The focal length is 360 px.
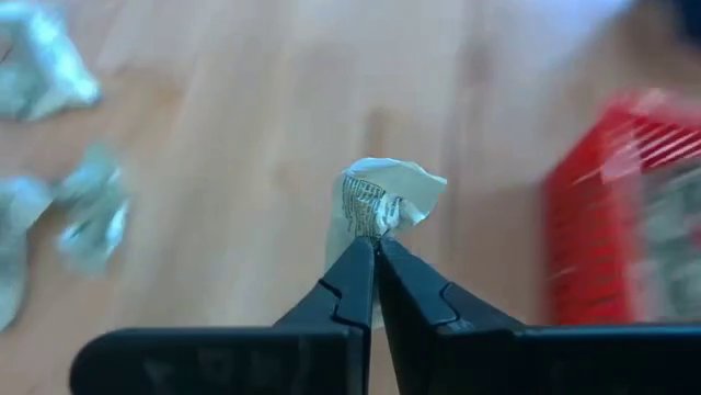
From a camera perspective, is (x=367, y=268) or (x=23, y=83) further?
(x=23, y=83)

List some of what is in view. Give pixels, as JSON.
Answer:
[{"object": "basket", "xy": [635, 210]}]

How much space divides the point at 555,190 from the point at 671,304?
6.1 centimetres

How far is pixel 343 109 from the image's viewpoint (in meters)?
0.178

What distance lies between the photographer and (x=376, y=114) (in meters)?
0.180

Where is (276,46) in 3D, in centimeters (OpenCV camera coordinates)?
(-3.7, -7.7, 18.4)

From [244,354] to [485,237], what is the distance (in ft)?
0.502

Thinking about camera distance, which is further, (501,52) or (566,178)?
(501,52)

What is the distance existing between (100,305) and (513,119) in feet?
0.690

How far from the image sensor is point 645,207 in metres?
0.158

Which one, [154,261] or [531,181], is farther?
[531,181]

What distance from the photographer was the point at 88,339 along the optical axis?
12.6 centimetres

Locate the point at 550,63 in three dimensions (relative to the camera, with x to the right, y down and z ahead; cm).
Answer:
(12.3, -8.1, 21.6)

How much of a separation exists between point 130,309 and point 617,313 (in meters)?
0.171

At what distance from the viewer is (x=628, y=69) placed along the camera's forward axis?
0.226 meters

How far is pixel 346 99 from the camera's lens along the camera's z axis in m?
0.180

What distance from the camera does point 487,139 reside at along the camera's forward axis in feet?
0.616

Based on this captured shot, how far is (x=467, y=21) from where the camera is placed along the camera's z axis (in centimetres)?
21.5
